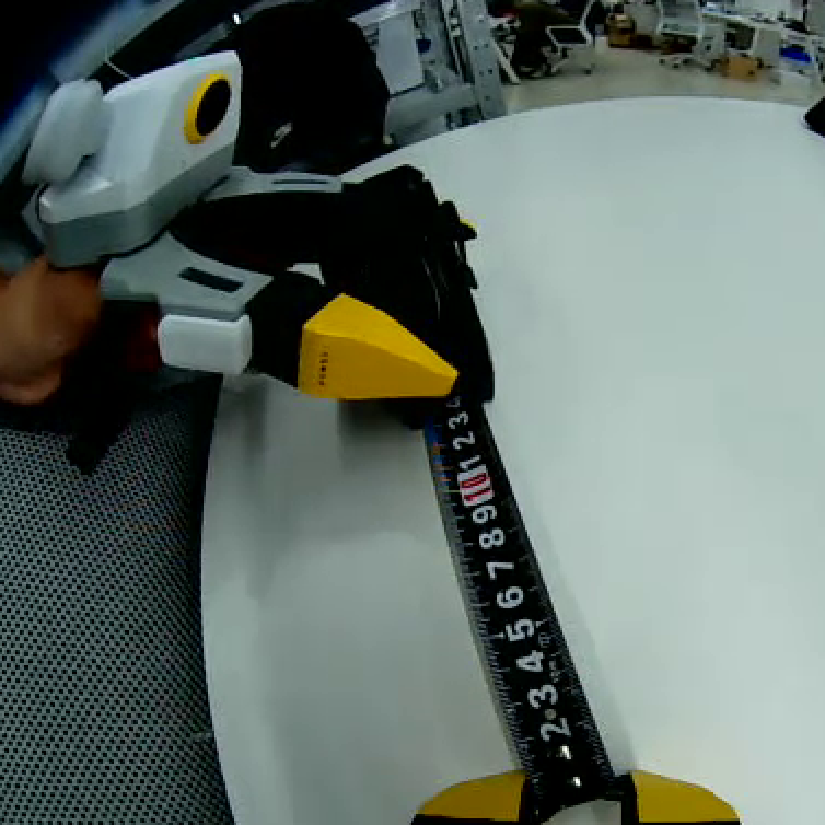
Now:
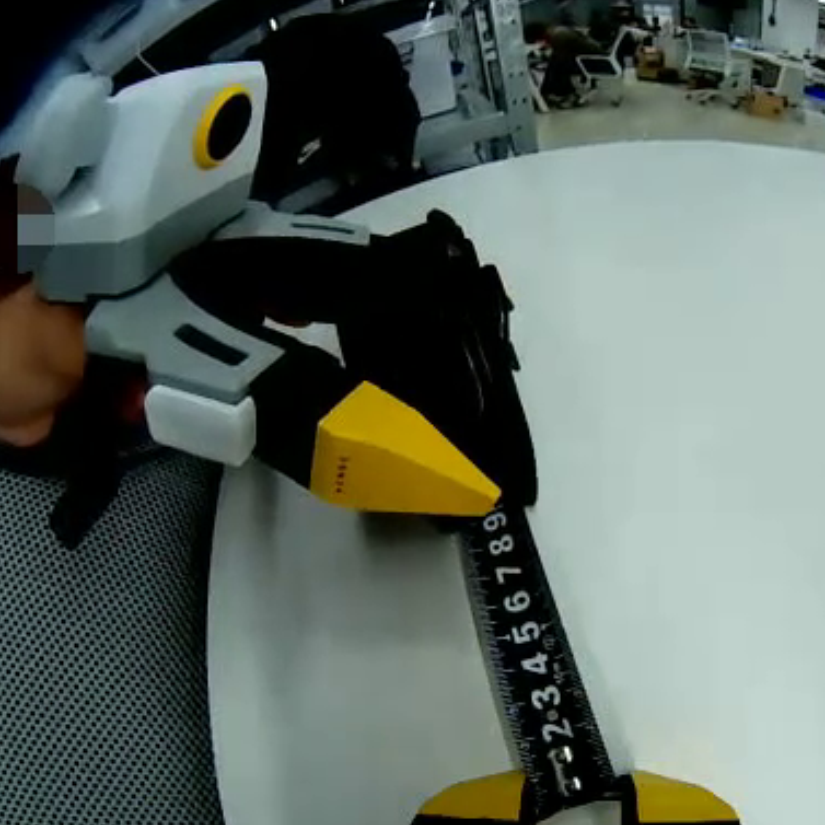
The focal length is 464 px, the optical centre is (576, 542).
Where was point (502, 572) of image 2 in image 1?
[465, 451]
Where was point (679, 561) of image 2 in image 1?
[634, 448]
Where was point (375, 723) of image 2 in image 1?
[355, 614]
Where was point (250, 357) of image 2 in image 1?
[245, 285]
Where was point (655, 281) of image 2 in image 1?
[613, 219]
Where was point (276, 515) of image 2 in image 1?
[267, 445]
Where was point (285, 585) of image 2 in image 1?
[275, 503]
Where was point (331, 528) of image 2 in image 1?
[317, 448]
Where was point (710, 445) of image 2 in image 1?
[662, 351]
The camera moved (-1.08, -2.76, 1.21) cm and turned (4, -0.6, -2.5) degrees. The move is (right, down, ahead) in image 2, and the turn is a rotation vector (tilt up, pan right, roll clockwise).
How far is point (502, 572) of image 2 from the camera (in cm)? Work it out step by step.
Same point in image 1: (465, 451)
Lens distortion: small
Without the rotation = (465, 451) rotated by (-4, 0.6, 2.5) degrees = (475, 480)
Parallax in y = 480 - 572 = -92 px
Pixels from centre = 480 - 542 = -62 px
Depth = (focal length · move down - pixels from centre · move ahead) / parallax = (464 · (-2.76) - (-62) · 1.21) / (-92) = (-1280.64 - (-75.02)) / (-92) = -1205.62 / (-92) = 13.1 cm
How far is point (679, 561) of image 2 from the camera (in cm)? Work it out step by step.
Same point in image 1: (634, 448)
Lens distortion: small
Without the rotation = (634, 448) rotated by (-4, 0.6, 2.5) degrees = (642, 484)
Parallax in y = 484 - 561 = -77 px
Pixels from centre = 484 - 542 = -58 px
Depth = (focal length · move down - pixels from centre · move ahead) / parallax = (464 · (-2.76) - (-58) · 1.21) / (-77) = (-1280.64 - (-70.18)) / (-77) = -1210.46 / (-77) = 15.7 cm
